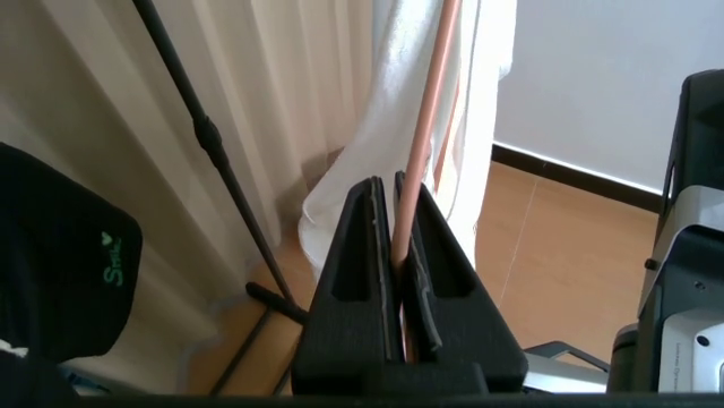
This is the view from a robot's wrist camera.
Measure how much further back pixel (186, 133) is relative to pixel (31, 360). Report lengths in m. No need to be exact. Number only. 0.4
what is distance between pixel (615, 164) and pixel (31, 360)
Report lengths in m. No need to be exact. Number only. 1.7
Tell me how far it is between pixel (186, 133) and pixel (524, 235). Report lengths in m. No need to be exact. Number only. 1.2
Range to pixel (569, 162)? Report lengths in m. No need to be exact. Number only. 1.4
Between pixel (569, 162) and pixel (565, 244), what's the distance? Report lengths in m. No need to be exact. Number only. 0.3
